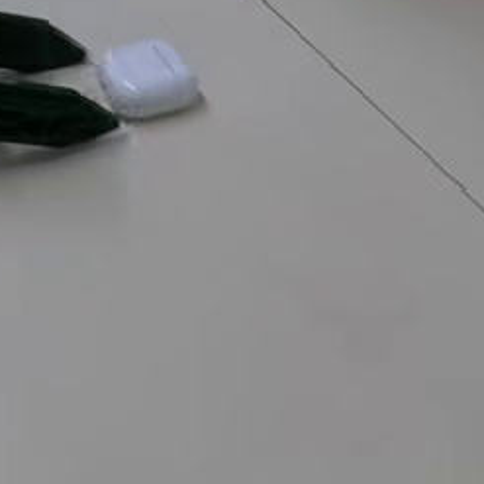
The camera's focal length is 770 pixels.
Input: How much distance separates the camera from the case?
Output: 39.1 cm.
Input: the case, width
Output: 4.6 cm.
